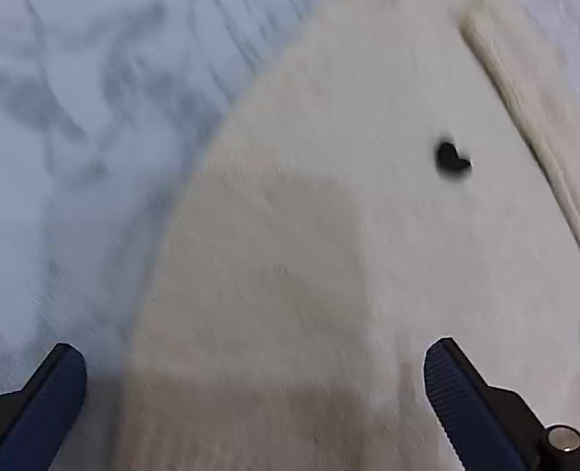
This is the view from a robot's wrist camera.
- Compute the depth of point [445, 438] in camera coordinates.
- 14.8 cm.
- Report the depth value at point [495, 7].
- 32.5 cm.
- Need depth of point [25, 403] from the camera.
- 7.2 cm.
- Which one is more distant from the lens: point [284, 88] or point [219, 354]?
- Point [284, 88].
